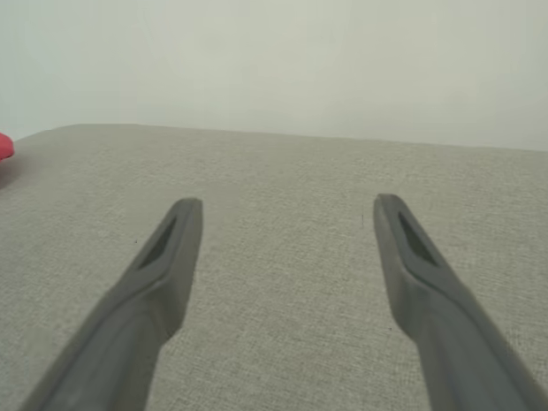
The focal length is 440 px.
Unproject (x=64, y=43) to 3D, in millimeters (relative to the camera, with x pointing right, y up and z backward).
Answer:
(-353, 274, -743)

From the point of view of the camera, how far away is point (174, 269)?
0.089 m

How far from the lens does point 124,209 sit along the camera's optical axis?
354 mm

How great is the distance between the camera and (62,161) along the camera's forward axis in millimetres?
488

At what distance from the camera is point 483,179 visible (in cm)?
31.0

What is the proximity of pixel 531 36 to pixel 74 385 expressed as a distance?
520 mm

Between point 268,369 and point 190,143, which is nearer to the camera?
point 268,369

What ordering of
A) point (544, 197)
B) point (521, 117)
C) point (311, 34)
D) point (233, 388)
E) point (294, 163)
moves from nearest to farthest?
1. point (233, 388)
2. point (544, 197)
3. point (294, 163)
4. point (521, 117)
5. point (311, 34)

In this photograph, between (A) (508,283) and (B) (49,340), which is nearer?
(A) (508,283)

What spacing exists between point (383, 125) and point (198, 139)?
24.1 cm

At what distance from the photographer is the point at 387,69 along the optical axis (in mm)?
519

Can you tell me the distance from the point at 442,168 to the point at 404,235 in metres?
0.272

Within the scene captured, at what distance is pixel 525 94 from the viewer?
18.09 inches

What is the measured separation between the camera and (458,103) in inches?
19.63

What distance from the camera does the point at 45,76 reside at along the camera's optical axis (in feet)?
2.632

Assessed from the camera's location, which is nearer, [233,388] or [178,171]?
[233,388]

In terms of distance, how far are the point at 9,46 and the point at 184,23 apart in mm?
400

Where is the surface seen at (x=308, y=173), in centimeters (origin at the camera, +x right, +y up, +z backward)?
(3.0, 2.7, -36.1)

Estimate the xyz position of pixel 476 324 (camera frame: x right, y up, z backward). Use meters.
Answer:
(0.034, -0.020, -0.070)

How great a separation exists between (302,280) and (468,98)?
1.207 ft

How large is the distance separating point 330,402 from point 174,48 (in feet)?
1.938

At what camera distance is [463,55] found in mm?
471

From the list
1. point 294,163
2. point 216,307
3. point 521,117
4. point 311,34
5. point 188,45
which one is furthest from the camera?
point 188,45
